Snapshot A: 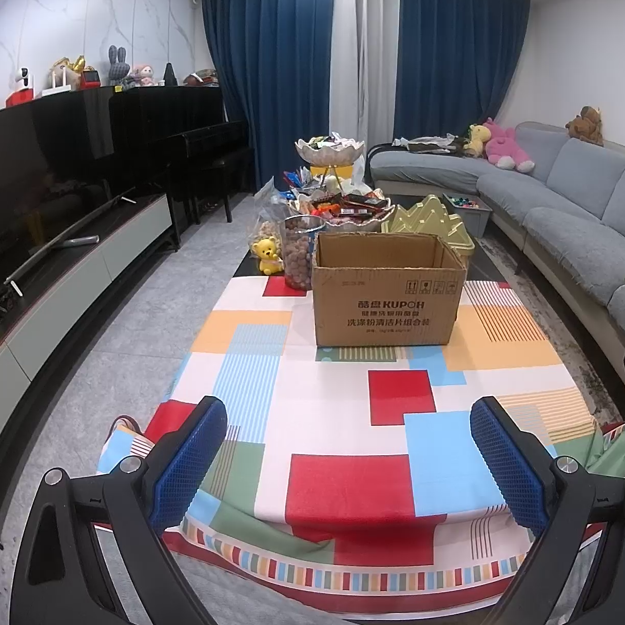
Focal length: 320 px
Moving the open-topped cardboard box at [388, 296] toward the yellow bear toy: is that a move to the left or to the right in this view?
Left.

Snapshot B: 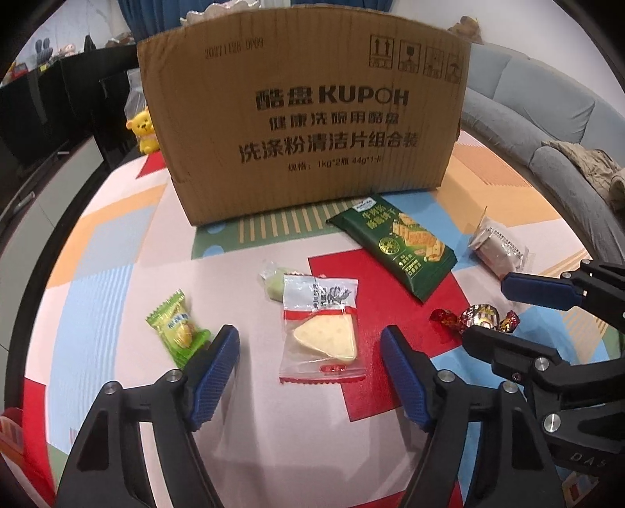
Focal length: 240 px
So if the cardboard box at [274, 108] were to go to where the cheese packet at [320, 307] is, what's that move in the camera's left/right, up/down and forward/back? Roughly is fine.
Right: 3 cm, down: 12 cm and forward: 1 cm.

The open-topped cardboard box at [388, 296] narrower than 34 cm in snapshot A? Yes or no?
Yes.

